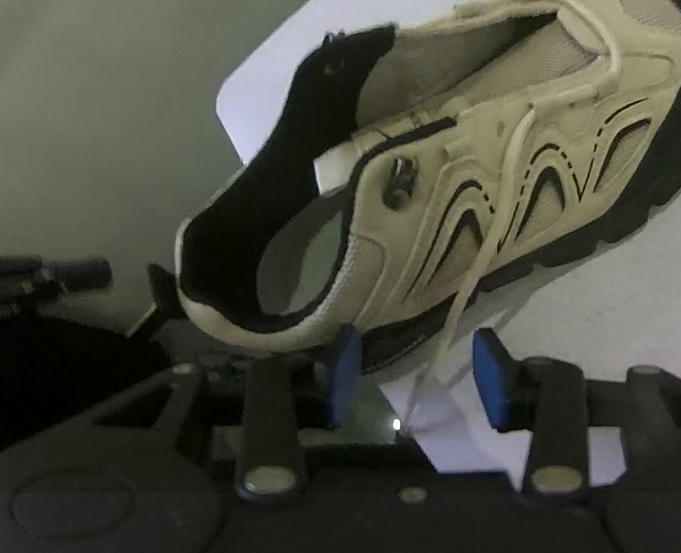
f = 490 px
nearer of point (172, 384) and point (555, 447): point (555, 447)
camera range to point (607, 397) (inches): 3
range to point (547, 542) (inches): 2
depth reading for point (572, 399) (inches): 3
